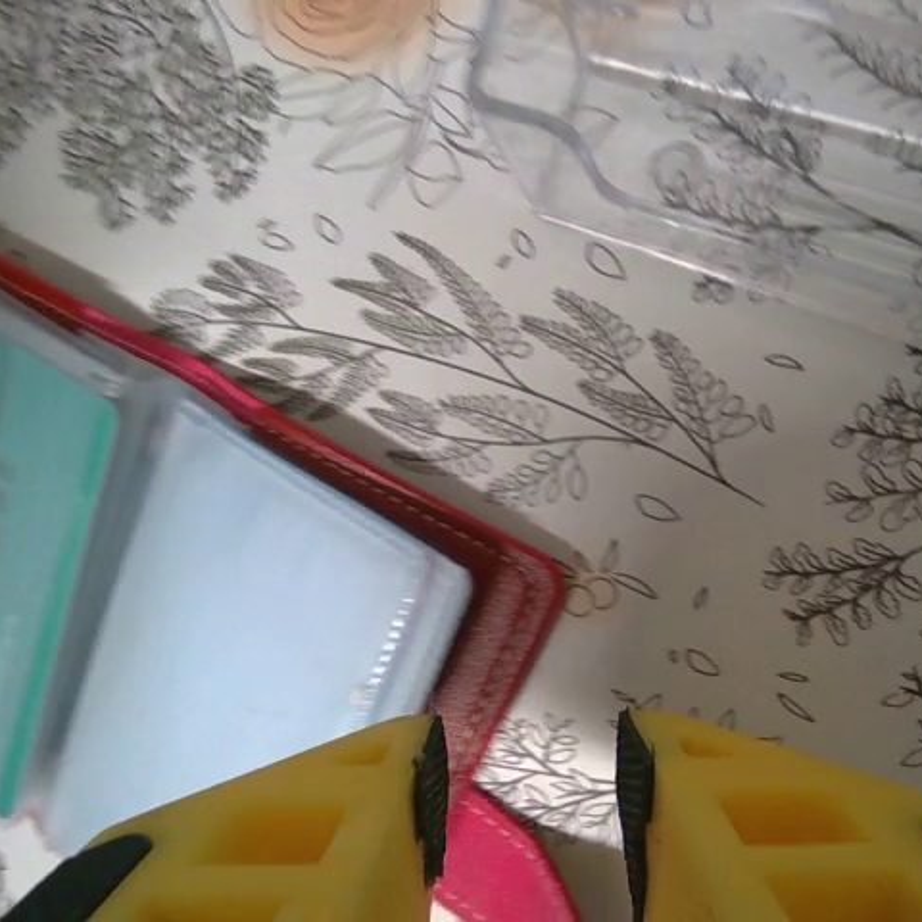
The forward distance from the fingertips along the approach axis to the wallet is 1.5 inches.
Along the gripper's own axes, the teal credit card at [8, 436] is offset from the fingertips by 3.8 inches to the left, 0.7 inches up and 2.3 inches forward.
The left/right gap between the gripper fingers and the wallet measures 2.5 inches to the left.
